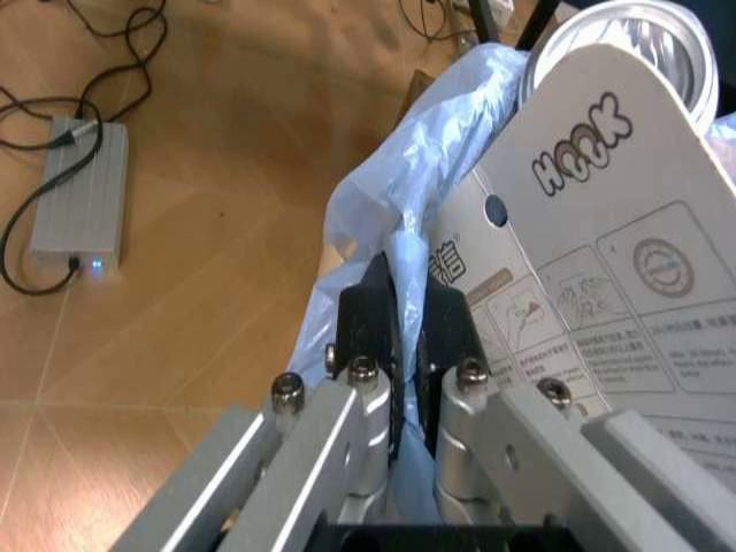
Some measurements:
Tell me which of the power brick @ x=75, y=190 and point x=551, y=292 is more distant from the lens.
power brick @ x=75, y=190
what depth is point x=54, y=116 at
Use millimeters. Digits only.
805
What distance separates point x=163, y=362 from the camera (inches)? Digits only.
28.9
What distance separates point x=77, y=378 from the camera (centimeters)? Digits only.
67.2
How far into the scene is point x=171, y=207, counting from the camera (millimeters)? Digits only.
845
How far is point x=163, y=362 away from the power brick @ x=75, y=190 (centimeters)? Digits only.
31.9
